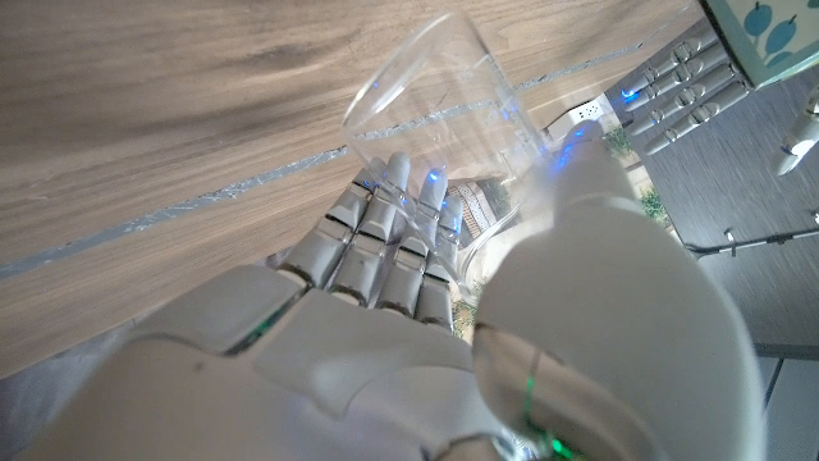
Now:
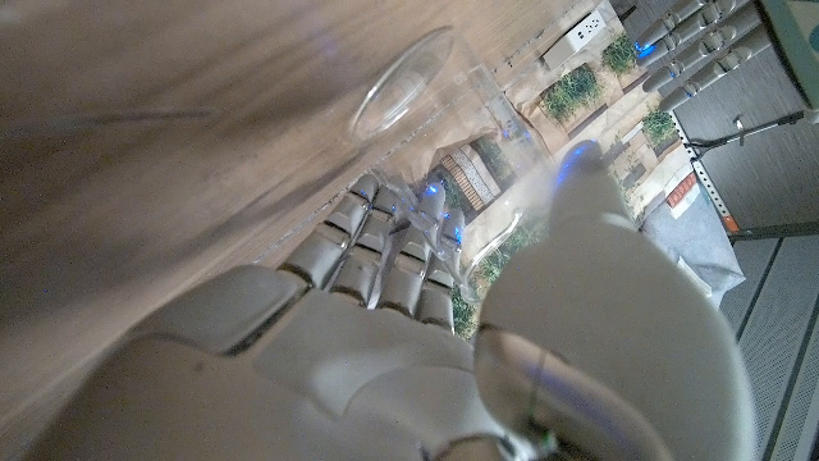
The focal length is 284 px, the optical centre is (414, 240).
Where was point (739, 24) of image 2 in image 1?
[707, 83]
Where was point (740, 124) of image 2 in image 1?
[731, 237]
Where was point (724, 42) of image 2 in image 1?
[696, 98]
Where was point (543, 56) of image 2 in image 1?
[547, 128]
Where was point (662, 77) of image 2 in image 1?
[645, 122]
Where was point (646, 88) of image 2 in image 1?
[633, 135]
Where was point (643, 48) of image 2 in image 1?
[628, 94]
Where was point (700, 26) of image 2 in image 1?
[675, 81]
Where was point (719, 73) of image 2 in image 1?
[693, 123]
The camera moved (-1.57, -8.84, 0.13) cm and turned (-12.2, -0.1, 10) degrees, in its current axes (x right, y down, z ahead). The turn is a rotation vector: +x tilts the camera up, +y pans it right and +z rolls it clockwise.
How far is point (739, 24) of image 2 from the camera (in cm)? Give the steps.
Match in image 1: (707, 83)
Lens distortion: small, but non-square pixels can throw off triangulation
Depth by eye ≈ 25.9 cm
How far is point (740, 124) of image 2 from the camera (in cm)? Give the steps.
Match in image 1: (731, 237)
Lens distortion: small, but non-square pixels can throw off triangulation
Depth by eye ≈ 153.9 cm
